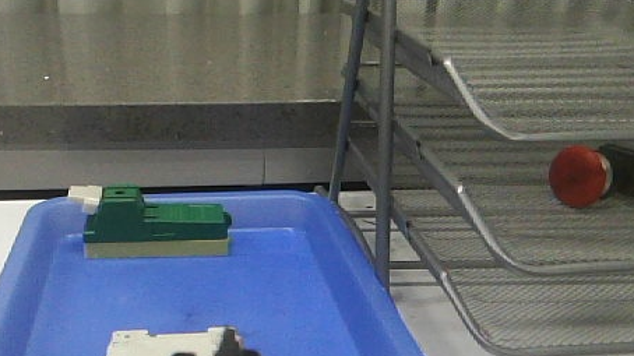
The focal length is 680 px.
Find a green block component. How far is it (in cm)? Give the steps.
Position in the image: (127, 226)
Opposite edges: (87, 221), (231, 221)
Size in pixels = 231 − 87 = 144 px
Actual size ≈ 11.7 cm
Depth = focal length × actual size ÷ size in pixels = 680 × 11.7 ÷ 144 = 55.2 cm
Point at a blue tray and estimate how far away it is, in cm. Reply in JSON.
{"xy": [295, 285], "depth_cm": 51.7}
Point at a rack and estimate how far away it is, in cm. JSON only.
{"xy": [510, 78], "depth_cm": 46.2}
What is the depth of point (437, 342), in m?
0.456
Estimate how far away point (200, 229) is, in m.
0.553
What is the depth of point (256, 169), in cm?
68.6
